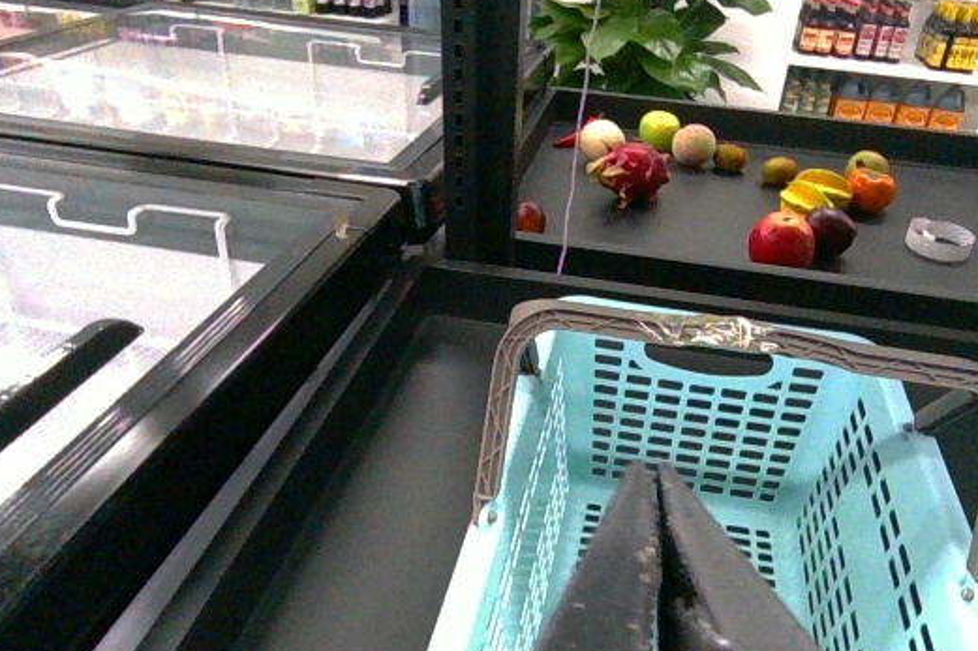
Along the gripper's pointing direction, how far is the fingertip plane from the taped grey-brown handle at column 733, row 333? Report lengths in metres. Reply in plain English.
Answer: The gripper's remaining advance to be level with the taped grey-brown handle at column 733, row 333 is 0.263 m.
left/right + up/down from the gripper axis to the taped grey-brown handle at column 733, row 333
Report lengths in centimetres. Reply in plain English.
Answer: To line the gripper up with the taped grey-brown handle at column 733, row 333 in its own frame, it should move 7.4 cm to the right and 12.6 cm down.
